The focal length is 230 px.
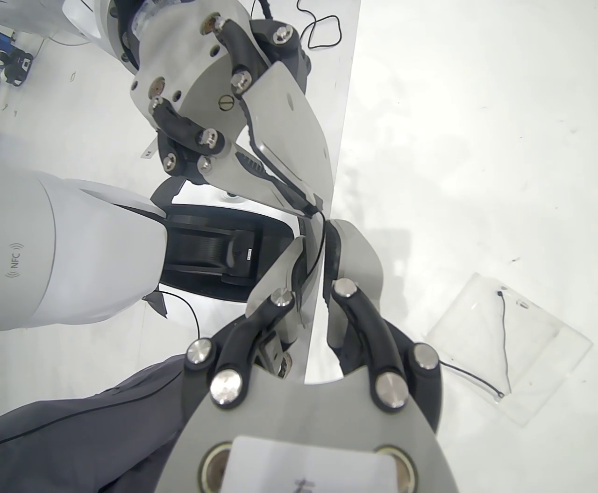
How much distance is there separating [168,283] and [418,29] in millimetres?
967

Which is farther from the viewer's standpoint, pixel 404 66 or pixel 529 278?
pixel 404 66

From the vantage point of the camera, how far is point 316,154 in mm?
89

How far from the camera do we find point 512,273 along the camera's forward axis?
0.205 meters

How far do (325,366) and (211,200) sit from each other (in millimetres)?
695

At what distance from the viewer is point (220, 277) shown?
33.64 inches

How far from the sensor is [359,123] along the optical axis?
0.278m

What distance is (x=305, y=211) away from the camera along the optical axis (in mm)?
88

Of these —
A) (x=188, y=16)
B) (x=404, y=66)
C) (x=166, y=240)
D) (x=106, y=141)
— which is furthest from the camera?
(x=106, y=141)

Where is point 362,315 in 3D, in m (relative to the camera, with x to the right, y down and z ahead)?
(0.020, 0.027, 0.072)

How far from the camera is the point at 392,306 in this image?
24.4 centimetres

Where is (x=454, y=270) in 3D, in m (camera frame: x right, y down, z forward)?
(0.158, 0.037, 0.225)

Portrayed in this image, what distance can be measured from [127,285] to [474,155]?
0.535 meters

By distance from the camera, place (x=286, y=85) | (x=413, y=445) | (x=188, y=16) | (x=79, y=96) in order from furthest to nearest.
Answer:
(x=79, y=96)
(x=188, y=16)
(x=286, y=85)
(x=413, y=445)

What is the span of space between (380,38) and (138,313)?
2033 mm

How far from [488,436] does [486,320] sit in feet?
0.386

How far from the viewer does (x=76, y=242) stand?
0.289 meters

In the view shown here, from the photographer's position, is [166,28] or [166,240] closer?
[166,28]

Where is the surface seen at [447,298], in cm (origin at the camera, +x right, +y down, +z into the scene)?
(15.1, 6.7, 22.5)

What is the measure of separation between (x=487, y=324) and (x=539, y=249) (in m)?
0.087

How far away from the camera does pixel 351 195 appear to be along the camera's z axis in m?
0.273

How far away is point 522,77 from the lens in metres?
0.214

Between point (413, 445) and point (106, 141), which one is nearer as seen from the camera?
point (413, 445)
